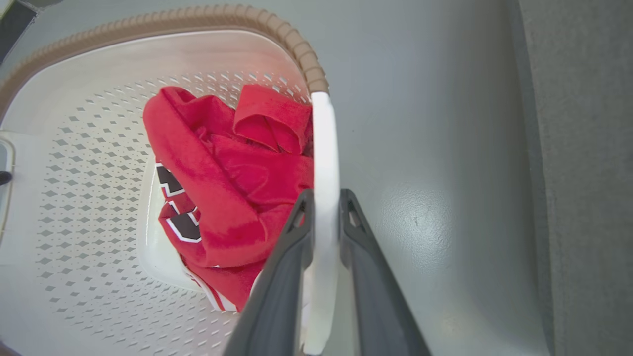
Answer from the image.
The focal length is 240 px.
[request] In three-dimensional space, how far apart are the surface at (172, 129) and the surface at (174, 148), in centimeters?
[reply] 1.4 centimeters.
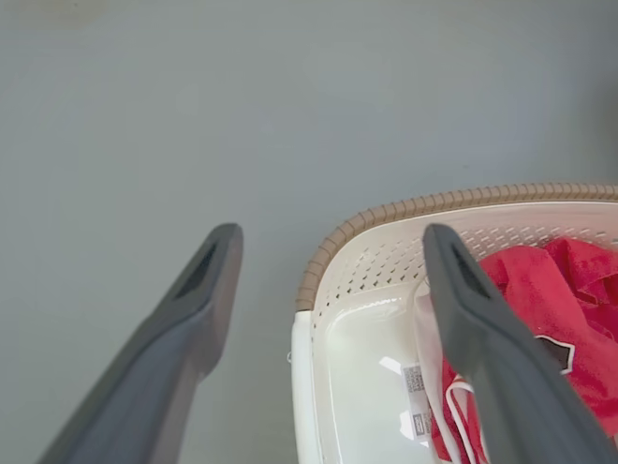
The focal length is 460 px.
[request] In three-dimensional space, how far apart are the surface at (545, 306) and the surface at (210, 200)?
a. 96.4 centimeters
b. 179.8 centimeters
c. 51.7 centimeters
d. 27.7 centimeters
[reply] d
